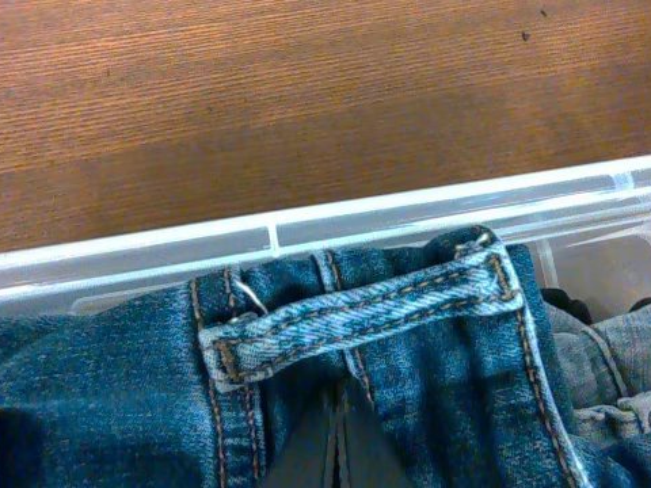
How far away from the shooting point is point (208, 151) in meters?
0.226

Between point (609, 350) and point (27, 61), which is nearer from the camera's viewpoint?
point (609, 350)

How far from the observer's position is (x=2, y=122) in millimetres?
218

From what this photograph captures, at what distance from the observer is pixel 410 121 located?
23.9 centimetres

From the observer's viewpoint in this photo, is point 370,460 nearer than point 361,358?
Yes

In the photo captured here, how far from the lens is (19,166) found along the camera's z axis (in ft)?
0.710

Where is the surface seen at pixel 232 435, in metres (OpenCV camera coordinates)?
(-0.017, 0.036, 0.083)

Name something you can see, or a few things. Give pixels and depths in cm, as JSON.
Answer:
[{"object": "dark jeans", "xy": [110, 393], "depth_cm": 8.3}]

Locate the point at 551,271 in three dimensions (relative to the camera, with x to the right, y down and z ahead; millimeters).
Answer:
(122, 15, 233)

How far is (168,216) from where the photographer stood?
220 millimetres

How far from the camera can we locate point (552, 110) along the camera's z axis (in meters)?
0.248

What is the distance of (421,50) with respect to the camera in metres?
0.244

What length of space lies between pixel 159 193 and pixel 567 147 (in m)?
0.225

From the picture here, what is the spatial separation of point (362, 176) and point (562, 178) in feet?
0.464

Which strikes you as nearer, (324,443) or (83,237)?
(324,443)

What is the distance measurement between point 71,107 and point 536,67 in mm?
253

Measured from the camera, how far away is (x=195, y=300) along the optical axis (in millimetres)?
86

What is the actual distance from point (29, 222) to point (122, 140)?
0.059 metres
